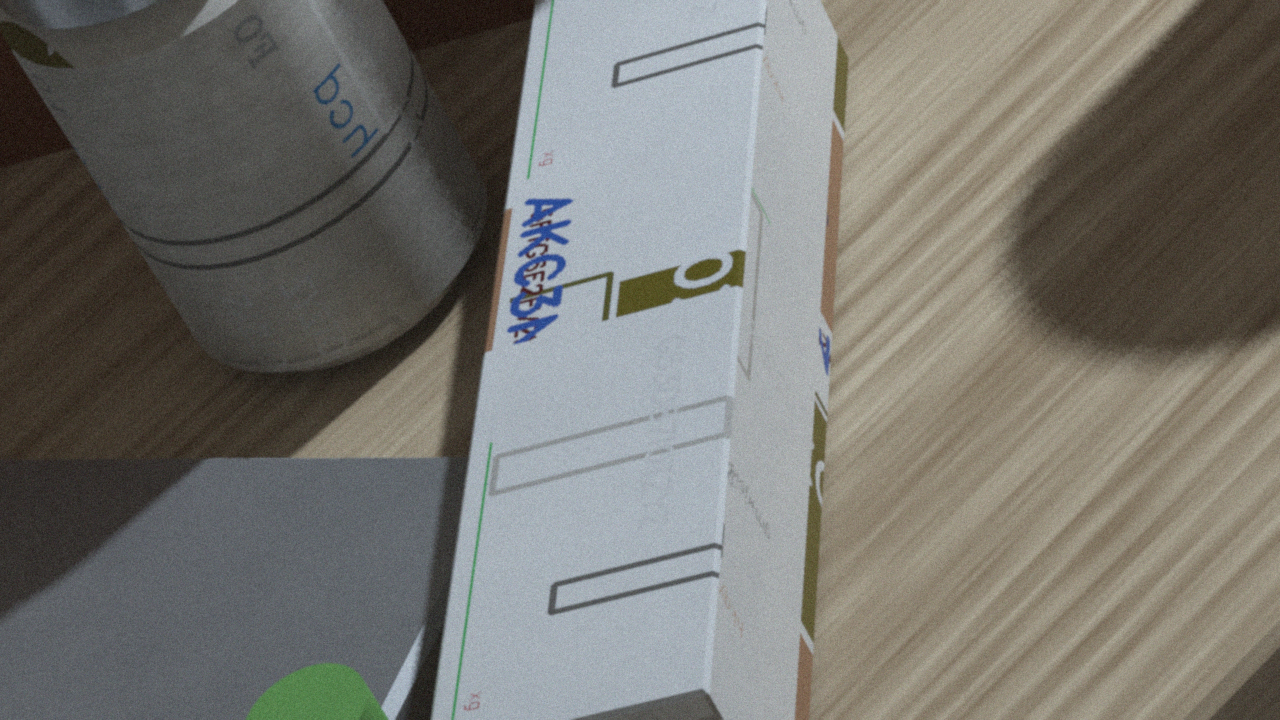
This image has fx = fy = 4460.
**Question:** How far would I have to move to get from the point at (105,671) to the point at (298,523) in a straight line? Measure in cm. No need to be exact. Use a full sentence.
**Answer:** distance from the point at (105,671) to the point at (298,523) is roughly 4 centimetres

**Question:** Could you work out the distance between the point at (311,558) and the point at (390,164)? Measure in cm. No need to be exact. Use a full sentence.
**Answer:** The Euclidean distance from the point at (311,558) to the point at (390,164) measures 8 centimetres.

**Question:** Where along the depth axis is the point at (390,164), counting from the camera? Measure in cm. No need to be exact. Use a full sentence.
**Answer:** In camera coordinates, the point at (390,164) has a depth of 79 centimetres.

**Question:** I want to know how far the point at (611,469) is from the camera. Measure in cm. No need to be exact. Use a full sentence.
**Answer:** The z-distance from the camera to the point at (611,469) is 70 centimetres.

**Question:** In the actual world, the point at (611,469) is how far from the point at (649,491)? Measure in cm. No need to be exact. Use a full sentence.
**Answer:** The direct distance between the point at (611,469) and the point at (649,491) works out to 1 centimetre.

